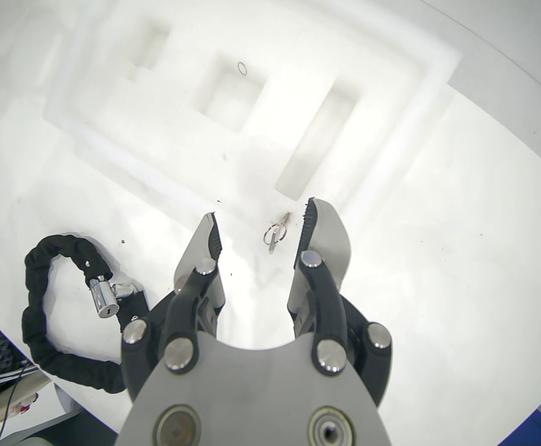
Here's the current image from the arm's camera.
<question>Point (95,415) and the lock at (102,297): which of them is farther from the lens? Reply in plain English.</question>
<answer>Comparing point (95,415) with the lock at (102,297), the object at greater depth is point (95,415).</answer>
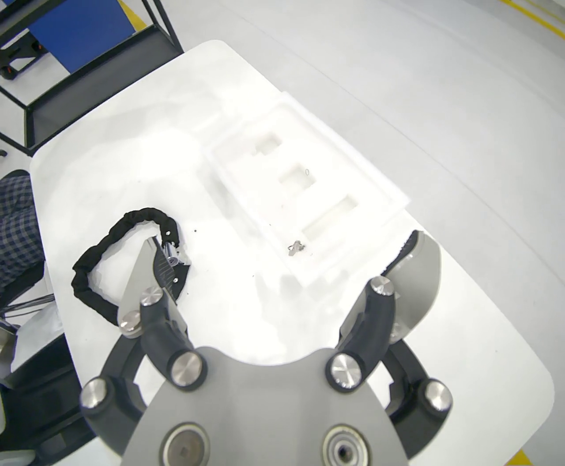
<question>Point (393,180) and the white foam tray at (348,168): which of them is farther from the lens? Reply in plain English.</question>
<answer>Comparing point (393,180) with the white foam tray at (348,168), the object at greater depth is point (393,180).</answer>
